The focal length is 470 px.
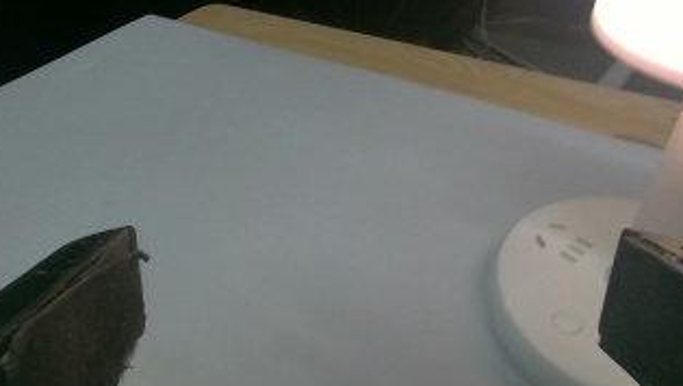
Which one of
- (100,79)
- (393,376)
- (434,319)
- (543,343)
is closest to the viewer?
(543,343)

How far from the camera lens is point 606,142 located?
1.079 ft

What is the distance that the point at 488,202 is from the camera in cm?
29.5

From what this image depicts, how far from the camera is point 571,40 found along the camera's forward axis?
1724 mm

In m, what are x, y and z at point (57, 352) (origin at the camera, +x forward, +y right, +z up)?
(0.060, -0.038, -0.021)

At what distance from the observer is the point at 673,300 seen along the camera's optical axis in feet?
0.245

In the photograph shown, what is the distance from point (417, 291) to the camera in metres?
0.250

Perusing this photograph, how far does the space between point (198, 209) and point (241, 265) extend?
6.4 centimetres

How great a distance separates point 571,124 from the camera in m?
0.381

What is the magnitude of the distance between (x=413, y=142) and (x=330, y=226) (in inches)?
3.92

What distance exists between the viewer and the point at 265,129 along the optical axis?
1.244 feet

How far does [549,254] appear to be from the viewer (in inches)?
8.81

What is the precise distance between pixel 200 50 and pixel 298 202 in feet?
0.892

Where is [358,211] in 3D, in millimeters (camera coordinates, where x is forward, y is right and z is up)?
(300, 11, -12)

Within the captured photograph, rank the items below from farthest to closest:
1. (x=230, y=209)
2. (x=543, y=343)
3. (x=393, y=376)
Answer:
(x=230, y=209), (x=393, y=376), (x=543, y=343)

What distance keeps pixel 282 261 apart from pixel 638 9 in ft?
0.672

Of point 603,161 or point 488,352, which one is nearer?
point 488,352

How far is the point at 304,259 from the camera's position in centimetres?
27.4

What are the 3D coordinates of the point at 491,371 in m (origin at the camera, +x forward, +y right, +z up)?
(0.213, 0.068, -0.082)

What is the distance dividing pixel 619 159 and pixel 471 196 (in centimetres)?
10.3

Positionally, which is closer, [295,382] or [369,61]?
[295,382]

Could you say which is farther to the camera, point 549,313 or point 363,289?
point 363,289

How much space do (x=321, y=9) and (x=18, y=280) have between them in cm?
161.8
